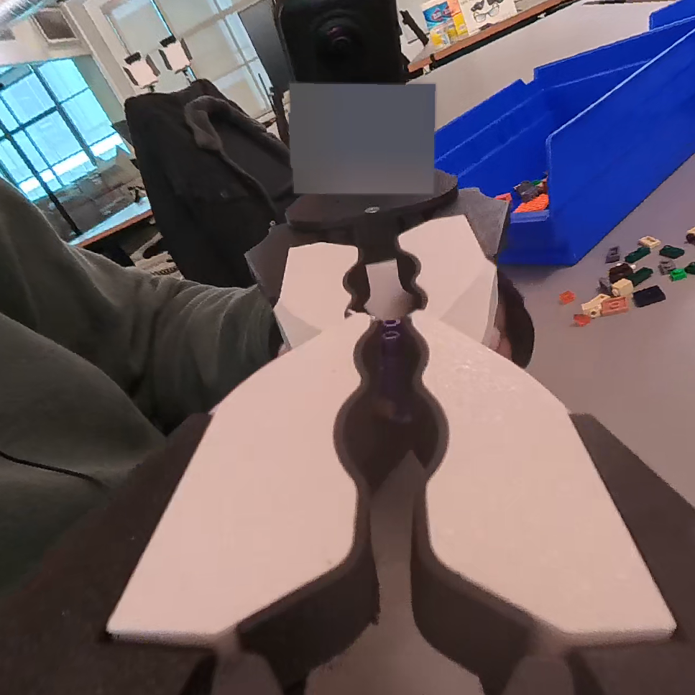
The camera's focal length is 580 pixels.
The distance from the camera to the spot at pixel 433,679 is 0.211 m.
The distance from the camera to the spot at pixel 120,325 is 0.405 m.
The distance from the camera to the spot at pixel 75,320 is 0.389 m.
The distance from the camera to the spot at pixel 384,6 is 0.210 m.
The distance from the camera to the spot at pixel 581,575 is 0.067 m.
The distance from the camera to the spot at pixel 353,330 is 0.118 m.
